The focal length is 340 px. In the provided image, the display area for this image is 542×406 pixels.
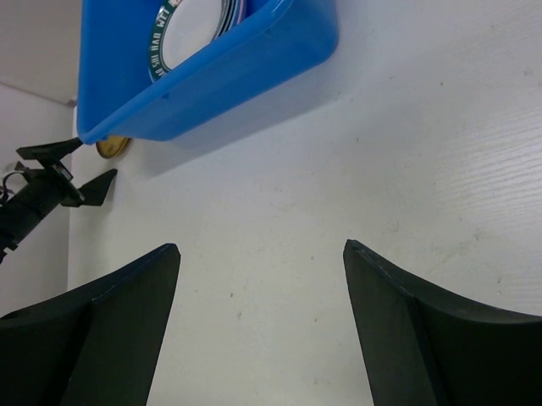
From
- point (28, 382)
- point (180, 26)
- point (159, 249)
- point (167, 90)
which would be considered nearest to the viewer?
point (28, 382)

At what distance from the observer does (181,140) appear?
0.525m

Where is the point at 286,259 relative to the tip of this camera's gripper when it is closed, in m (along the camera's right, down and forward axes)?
(0.021, 0.041, 0.225)

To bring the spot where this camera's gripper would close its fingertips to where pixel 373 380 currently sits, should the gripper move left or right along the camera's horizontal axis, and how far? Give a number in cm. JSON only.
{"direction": "right", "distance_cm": 3.9}

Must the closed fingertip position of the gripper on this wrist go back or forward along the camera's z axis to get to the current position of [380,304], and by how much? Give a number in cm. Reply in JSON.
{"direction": "back", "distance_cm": 5.0}

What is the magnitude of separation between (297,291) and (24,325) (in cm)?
31.6

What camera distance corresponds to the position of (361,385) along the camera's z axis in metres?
0.307

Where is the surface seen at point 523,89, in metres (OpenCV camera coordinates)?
(0.192, -0.089, 0.252)

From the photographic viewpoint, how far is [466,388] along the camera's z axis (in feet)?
0.197

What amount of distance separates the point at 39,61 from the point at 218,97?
560mm

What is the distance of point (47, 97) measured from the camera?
2.775 ft

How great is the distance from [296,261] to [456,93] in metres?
0.221

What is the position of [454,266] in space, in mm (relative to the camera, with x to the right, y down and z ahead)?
(148, 50, 270)

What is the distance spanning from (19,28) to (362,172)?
2.300 ft

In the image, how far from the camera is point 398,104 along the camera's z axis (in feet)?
1.028

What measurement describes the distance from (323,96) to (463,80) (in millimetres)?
138

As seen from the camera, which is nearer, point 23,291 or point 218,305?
point 218,305

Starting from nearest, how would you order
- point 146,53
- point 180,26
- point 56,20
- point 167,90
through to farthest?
1. point 167,90
2. point 180,26
3. point 146,53
4. point 56,20

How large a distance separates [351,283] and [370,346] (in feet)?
0.099

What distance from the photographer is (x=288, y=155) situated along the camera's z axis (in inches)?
15.33

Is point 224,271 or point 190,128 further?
point 190,128

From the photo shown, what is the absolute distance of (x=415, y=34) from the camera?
12.21 inches

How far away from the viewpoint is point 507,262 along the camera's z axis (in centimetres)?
24.8

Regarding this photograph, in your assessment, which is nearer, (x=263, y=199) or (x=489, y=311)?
(x=489, y=311)

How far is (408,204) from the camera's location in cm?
29.8

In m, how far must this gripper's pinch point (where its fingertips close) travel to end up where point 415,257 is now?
0.193

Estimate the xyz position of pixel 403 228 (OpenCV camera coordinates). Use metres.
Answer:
(0.117, 0.021, 0.298)
